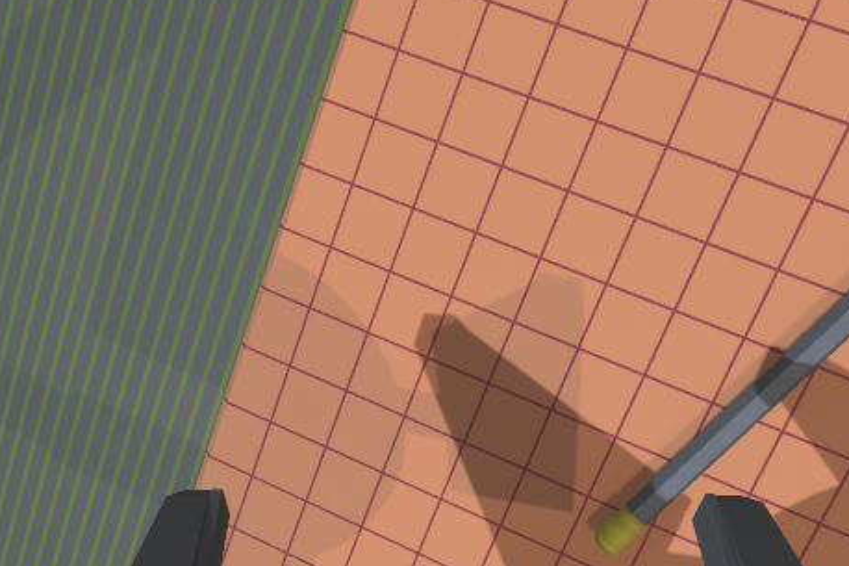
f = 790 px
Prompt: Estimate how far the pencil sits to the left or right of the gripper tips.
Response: 2.8 inches right.

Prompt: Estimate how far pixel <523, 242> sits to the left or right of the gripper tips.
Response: 0.7 inches right.

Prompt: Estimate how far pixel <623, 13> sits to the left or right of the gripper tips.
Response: 1.5 inches right.

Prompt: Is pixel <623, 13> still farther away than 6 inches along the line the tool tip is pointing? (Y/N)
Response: N.

